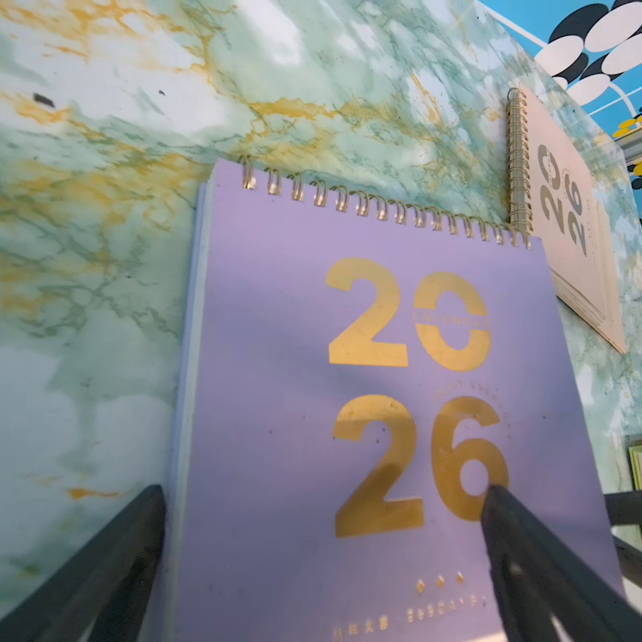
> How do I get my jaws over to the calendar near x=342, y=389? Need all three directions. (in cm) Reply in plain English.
To touch the calendar near x=342, y=389, the robot must shift its gripper 0.8 cm right, 1.2 cm up and 3.0 cm forward.
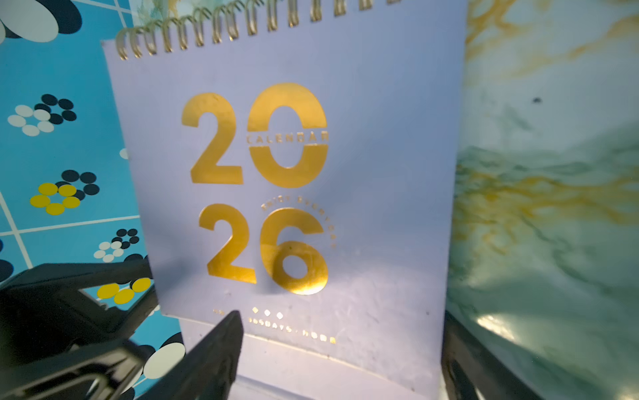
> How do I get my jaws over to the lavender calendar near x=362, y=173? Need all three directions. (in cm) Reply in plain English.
To touch the lavender calendar near x=362, y=173, the robot must shift its gripper 1.1 cm right, 5.9 cm up and 1.2 cm forward.
